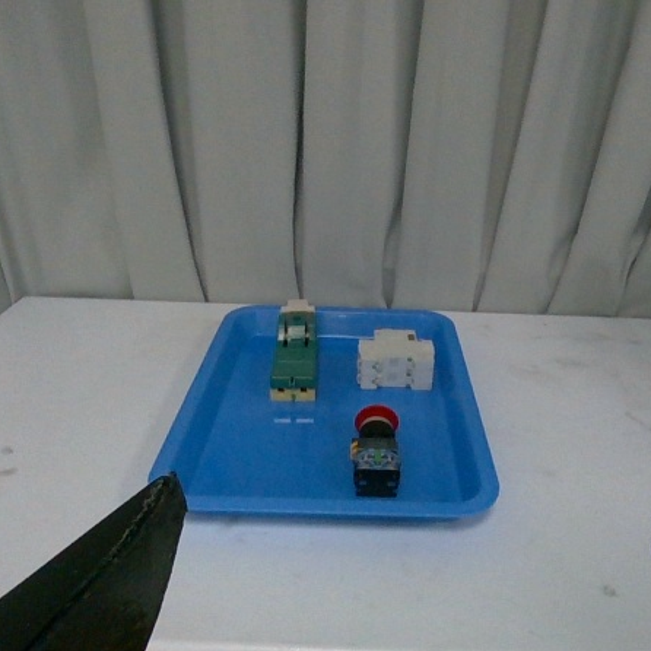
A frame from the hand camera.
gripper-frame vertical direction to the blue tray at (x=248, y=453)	down
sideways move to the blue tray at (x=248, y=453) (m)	0.103 left
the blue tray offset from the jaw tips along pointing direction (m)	0.322
